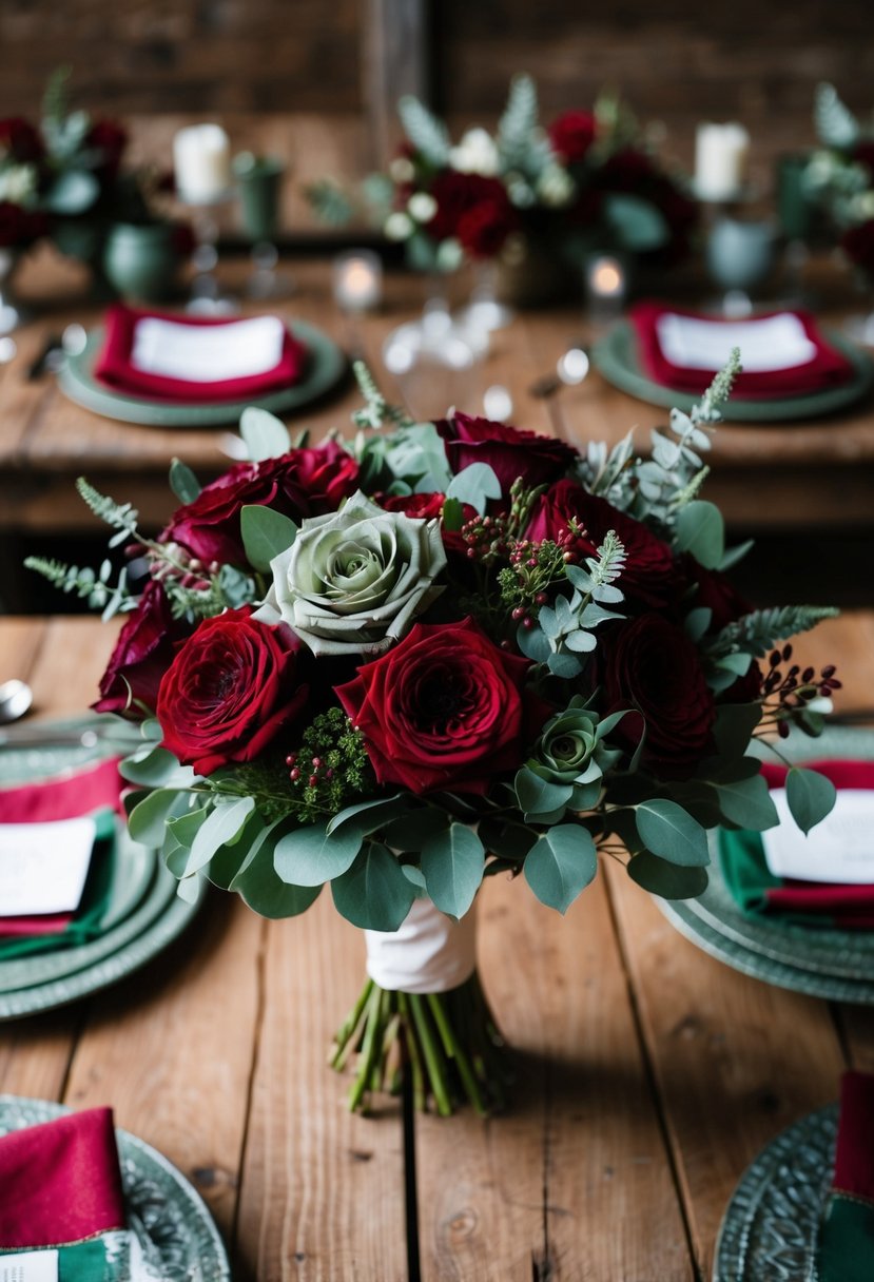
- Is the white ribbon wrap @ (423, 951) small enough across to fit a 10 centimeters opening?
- yes
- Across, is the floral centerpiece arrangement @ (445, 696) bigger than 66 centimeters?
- no
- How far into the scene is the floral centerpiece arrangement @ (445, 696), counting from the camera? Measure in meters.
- 1.015 meters
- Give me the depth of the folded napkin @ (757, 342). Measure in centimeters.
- 178.7 centimeters
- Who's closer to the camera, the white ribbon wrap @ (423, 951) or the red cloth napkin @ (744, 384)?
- the white ribbon wrap
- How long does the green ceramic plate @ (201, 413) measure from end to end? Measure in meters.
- 0.241 meters
